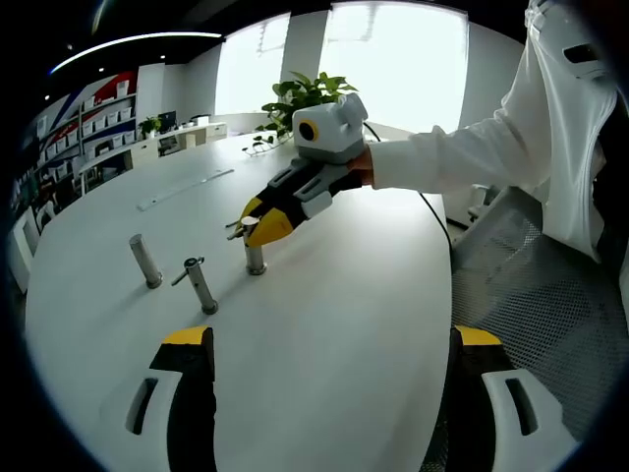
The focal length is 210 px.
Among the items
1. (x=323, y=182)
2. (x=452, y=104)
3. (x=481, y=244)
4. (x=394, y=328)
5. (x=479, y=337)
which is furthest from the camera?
(x=452, y=104)

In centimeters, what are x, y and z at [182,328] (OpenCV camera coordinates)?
(-14.3, 8.7, 15.3)

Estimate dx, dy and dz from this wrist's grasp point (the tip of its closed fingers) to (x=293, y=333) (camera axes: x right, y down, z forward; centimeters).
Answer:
(-3.6, 2.8, 6.0)

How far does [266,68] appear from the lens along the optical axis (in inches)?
89.79

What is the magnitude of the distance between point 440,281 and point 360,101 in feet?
0.811

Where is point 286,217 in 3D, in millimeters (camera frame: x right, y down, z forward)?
(-42, -23, 205)

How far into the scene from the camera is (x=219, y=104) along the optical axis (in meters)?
2.973

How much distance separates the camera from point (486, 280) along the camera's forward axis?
0.221m

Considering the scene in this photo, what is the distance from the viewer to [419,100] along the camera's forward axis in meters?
1.765

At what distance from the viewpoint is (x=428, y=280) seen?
25.3 centimetres

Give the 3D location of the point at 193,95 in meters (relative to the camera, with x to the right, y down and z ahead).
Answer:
(-3.070, -3.274, 3.091)

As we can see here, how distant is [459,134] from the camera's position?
22.8 cm

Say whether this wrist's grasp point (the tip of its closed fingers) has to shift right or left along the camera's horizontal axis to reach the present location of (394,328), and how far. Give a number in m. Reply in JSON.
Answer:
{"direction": "right", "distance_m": 0.064}

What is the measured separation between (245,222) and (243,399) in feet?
0.544

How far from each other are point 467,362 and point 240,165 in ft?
2.204

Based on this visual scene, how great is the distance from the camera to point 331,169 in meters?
0.225

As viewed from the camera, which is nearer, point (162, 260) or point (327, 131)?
point (327, 131)

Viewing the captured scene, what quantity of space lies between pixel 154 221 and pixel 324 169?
330 mm

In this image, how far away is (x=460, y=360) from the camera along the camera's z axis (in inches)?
2.74

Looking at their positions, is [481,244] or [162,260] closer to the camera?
[162,260]

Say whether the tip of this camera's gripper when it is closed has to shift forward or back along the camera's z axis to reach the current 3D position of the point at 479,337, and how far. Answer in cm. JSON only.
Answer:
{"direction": "back", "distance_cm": 3.5}

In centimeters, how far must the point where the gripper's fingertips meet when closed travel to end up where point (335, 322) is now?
8.0

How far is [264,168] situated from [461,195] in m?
2.262

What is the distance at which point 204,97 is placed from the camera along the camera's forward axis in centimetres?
299.3

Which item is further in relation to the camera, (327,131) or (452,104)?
(452,104)

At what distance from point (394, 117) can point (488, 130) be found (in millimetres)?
2243

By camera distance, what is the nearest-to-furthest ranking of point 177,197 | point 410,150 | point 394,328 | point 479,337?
point 479,337 < point 394,328 < point 410,150 < point 177,197
